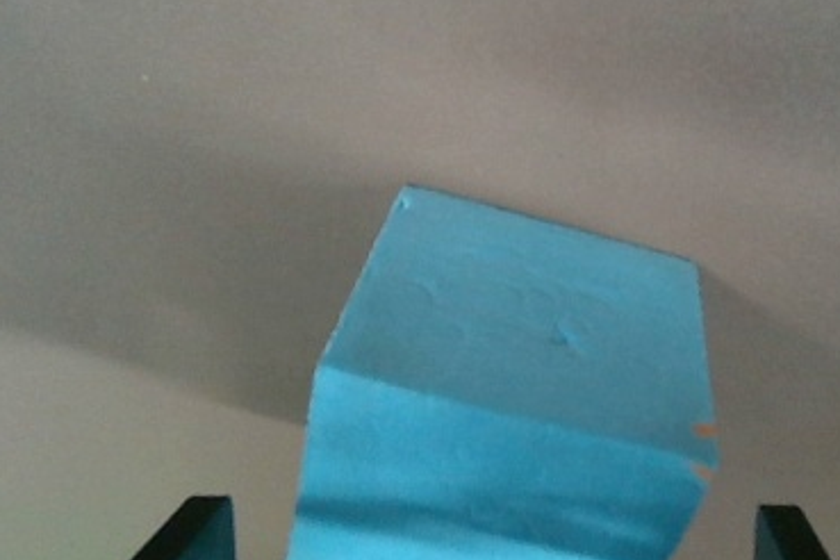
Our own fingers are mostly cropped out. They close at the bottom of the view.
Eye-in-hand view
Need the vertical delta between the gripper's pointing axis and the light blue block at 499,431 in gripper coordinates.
33mm up
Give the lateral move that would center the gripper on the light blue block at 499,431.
3mm to the right
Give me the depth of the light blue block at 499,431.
130mm
